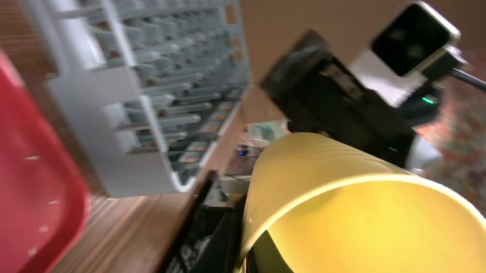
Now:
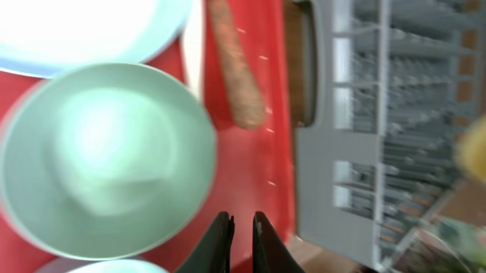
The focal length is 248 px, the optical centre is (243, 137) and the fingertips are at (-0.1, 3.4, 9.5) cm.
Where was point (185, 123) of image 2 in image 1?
out of view
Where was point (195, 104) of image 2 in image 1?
out of view
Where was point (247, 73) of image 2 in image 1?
out of view
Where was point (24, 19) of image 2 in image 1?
out of view
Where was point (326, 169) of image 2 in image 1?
[97, 118]
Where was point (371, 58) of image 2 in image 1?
out of view
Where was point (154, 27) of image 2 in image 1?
out of view
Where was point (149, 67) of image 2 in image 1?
out of view
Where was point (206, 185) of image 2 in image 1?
out of view
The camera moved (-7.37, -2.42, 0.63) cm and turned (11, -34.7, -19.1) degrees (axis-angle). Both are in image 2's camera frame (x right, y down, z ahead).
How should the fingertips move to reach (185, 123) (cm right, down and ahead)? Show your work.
Same point in image 1: out of view, so can't triangulate
Estimated depth ≈ 18.8 cm
Right of the camera = (x - centre x) * depth / focal length = (185 - 243) * 18.8 / 248 = -4.4 cm
Down from the camera = (y - centre y) * depth / focal length = (123 - 137) * 18.8 / 248 = -1.1 cm
From the fingertips = (right, down, depth) - fingertips = (-4.4, -1.1, 18.8) - (-0.1, 3.4, 9.5) = (-4.3, -4.5, 9.3) cm
Would closing now pinch that exact spot? no
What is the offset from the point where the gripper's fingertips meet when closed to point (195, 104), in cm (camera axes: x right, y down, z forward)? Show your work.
Same point in image 1: out of view, so can't triangulate
Estimated depth ≈ 17.2 cm
Right of the camera = (x - centre x) * depth / focal length = (195 - 243) * 17.2 / 248 = -3.3 cm
Down from the camera = (y - centre y) * depth / focal length = (104 - 137) * 17.2 / 248 = -2.3 cm
From the fingertips = (right, down, depth) - fingertips = (-3.3, -2.3, 17.2) - (-0.1, 3.4, 9.5) = (-3.2, -5.7, 7.7) cm
Would closing now pinch that exact spot? no
